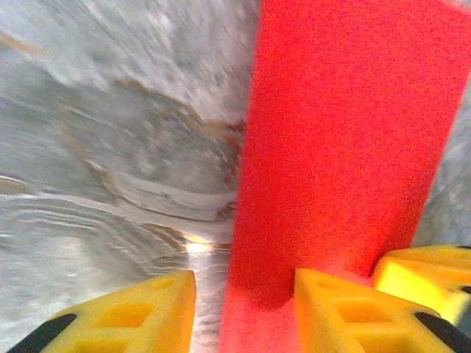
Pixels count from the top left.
Prompt: Give the lateral move that would center the gripper on the red paper at <346, 139>. [inches]
Response: right 1.4 inches

Prompt: In the approach direction, what's the distance between the fingertips and the red paper at <346, 139>, in inches?
Response: 1.1 inches

